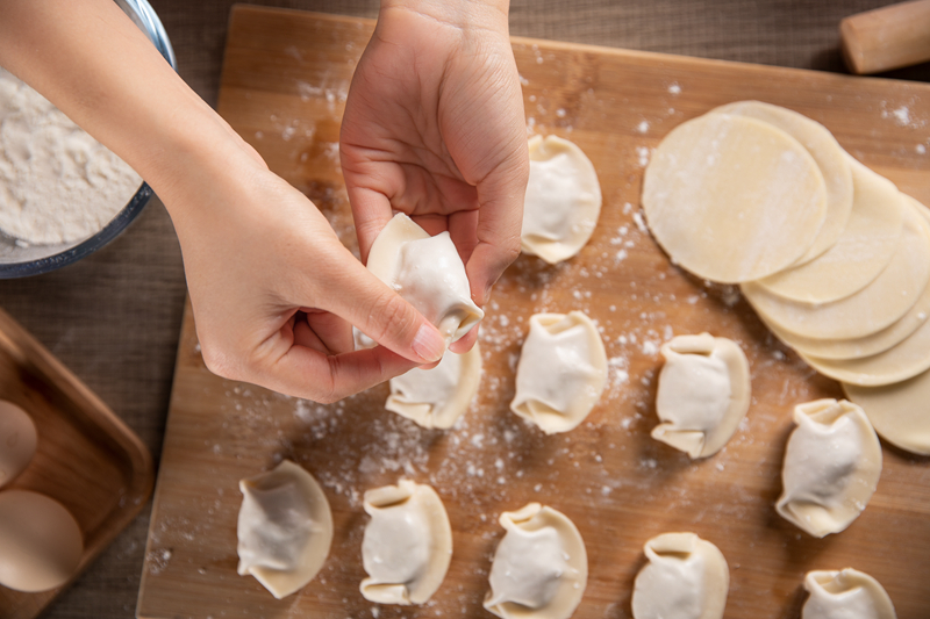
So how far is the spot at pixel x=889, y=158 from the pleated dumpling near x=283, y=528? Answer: around 36.8 cm
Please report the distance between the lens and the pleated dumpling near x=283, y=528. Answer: around 34.1 cm
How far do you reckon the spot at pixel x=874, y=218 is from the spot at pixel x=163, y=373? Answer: around 38.1 cm
